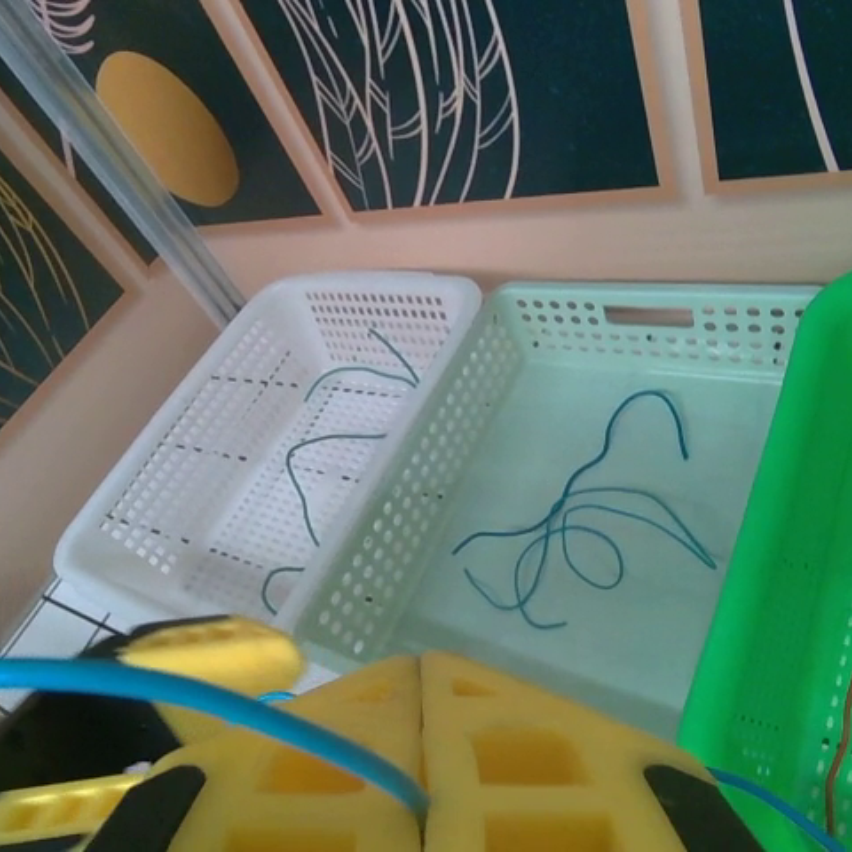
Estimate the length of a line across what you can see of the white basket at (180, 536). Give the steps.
Real size ≈ 34.8 cm
Edge pixels: (137, 615), (407, 272)
Size in the image = √((407 − 137)² + (615 − 272)²) = 437 px
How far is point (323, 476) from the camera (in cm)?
64.2
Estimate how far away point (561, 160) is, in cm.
55.4
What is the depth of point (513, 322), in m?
0.595
